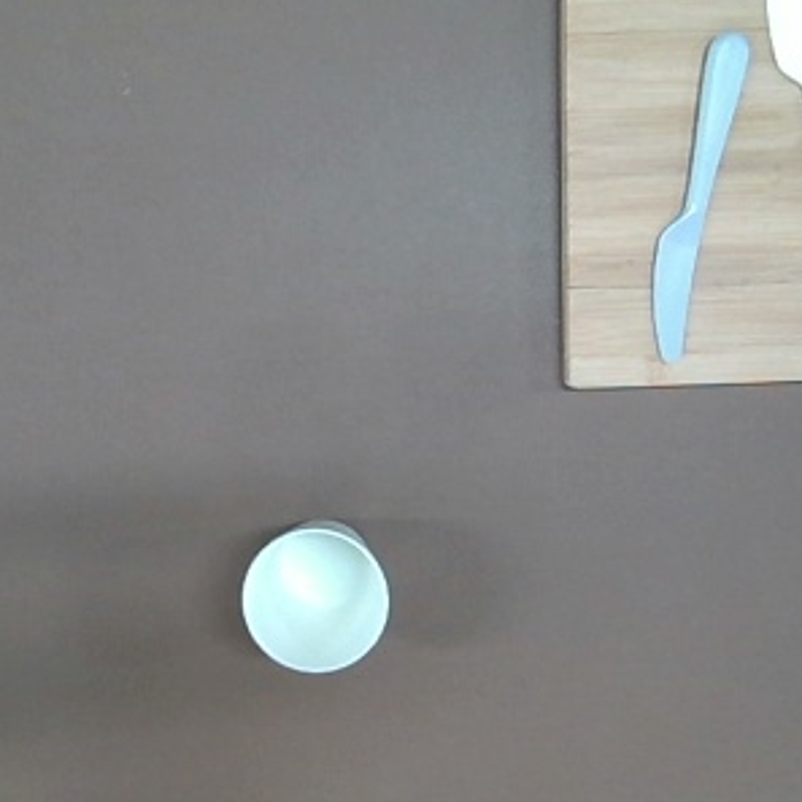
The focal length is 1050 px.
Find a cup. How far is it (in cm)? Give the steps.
Pixel: (317, 595)
Edge pixels: (244, 596), (387, 596)
Span in pixels = 387 - 244 = 143 px
Real span ~ 7.6 cm
Depth = focal length * real span / span in pixels = 1050 * 7.6 / 143 = 55.8 cm
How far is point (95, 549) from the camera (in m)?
0.621
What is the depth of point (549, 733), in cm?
64.0
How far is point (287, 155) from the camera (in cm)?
57.6
